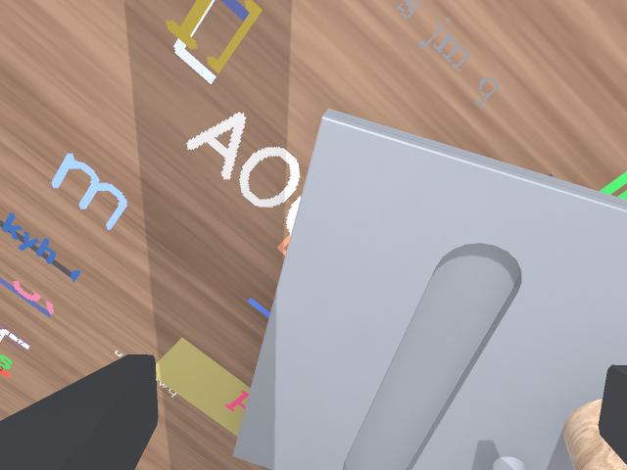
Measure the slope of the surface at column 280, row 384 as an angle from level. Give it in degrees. 0
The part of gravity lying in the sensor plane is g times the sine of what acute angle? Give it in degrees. 30
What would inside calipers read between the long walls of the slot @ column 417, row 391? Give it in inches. 1.1
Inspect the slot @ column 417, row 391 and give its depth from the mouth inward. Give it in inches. 0.2
